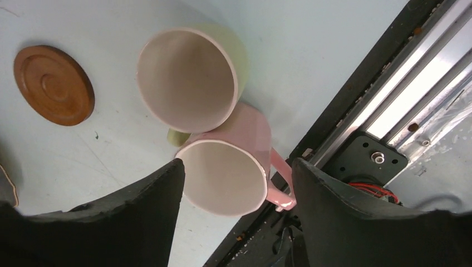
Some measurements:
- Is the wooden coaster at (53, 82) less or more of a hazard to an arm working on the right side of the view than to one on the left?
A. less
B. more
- A. less
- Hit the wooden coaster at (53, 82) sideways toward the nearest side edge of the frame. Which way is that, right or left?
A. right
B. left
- B. left
